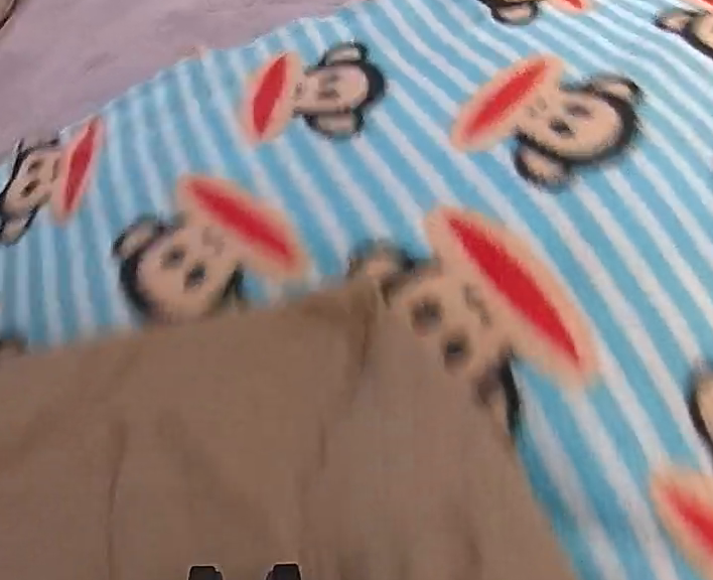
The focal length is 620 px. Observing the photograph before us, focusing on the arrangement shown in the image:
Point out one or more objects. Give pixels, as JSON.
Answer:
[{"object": "tan garment", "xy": [53, 530]}]

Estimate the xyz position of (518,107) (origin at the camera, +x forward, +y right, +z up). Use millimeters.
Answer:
(253, 70, 80)

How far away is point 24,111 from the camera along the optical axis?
1.164 feet

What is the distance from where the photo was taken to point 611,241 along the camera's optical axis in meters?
0.205

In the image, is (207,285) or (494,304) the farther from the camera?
(207,285)

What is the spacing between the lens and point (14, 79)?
0.391 metres

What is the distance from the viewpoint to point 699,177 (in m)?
0.211

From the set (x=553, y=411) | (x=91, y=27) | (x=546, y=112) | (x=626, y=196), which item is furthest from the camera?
(x=91, y=27)

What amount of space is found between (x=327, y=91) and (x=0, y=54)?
0.317 m

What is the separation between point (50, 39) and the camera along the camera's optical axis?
409 mm

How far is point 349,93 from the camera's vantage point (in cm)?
28.5

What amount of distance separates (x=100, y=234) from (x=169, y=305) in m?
0.064

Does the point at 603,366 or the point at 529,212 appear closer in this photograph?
the point at 603,366

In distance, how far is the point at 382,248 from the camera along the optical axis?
0.224 metres

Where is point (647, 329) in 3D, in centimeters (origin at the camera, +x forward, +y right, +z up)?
(18.6, 9.5, -0.8)

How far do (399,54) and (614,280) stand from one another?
16.1 centimetres

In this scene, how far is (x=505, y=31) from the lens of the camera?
0.287 m

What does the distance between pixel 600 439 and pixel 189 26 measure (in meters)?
0.334
